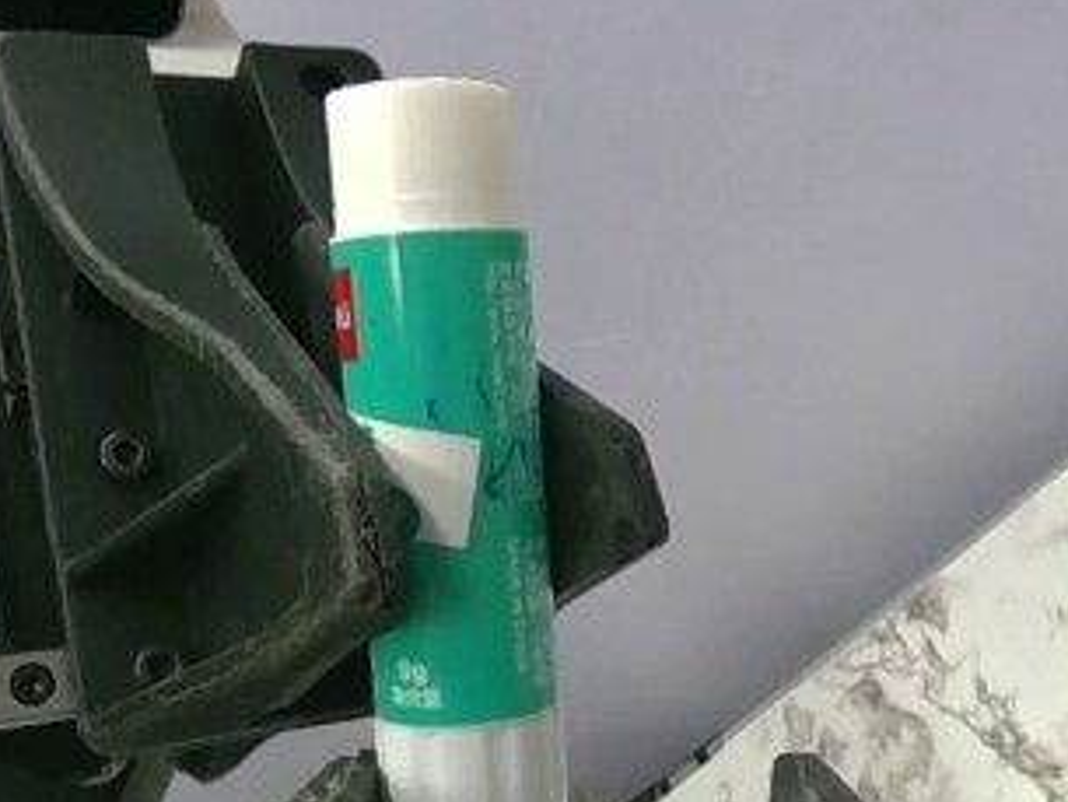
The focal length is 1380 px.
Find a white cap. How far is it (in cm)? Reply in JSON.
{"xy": [425, 155], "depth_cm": 12.5}
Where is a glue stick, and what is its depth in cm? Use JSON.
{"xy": [432, 246], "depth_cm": 12.6}
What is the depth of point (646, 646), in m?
0.79
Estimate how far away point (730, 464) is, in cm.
74.2
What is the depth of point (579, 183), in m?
0.65
